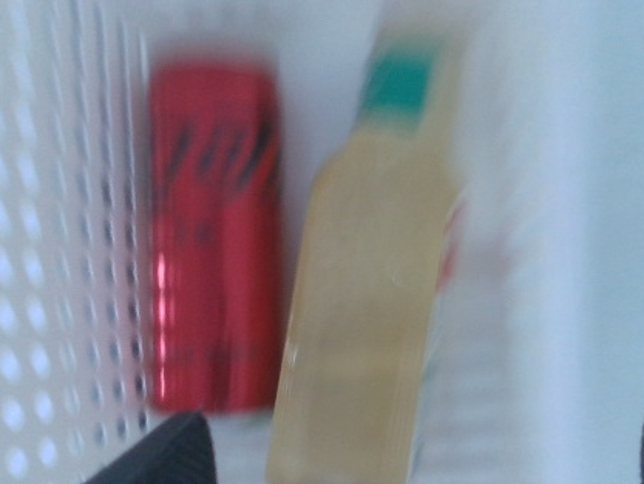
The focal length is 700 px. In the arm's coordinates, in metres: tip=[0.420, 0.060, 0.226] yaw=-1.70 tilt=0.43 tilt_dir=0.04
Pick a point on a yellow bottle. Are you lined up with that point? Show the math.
Yellow bottle: pixel (366, 334)
Where the gripper would land: (455, 363)
Gap right in the image ~ -0.026 m
Gap up in the image ~ 0.017 m
Image right, in the arm's axes = (cos(yaw), sin(yaw)) = (cos(-1.70), sin(-1.70)) = (-0.129, -0.992)
Image up, in the arm's axes = (-sin(yaw), cos(yaw)) = (0.992, -0.129)
Move = gap right * image right + gap up * image up = -0.026 * (-0.129, -0.992) + 0.017 * (0.992, -0.129) = (0.020, 0.024) m
Goal = tip + move = (0.420, 0.060) + (0.020, 0.024) = (0.440, 0.084) m
Distance to move = sqrt(0.020**2 + 0.024**2) = 0.031 m
Lined up (within 0.02 m)? 0.031 >= 0.02, so no
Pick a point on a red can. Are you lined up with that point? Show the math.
Red can: pixel (213, 232)
Where the gripper would land: (455, 363)
Gap right in the image ~ -0.083 m
Gap up in the image ~ 0.056 m
Image right, in the arm's axes = (cos(yaw), sin(yaw)) = (cos(-1.70), sin(-1.70)) = (-0.129, -0.992)
Image up, in the arm's axes = (-sin(yaw), cos(yaw)) = (0.992, -0.129)
Move = gap right * image right + gap up * image up = -0.083 * (-0.129, -0.992) + 0.056 * (0.992, -0.129) = (0.066, 0.075) m
Goal = tip + move = (0.420, 0.060) + (0.066, 0.075) = (0.486, 0.135) m
Distance to move = sqrt(0.066**2 + 0.075**2) = 0.100 m
Lined up (within 0.02 m)? 0.100 >= 0.02, so no
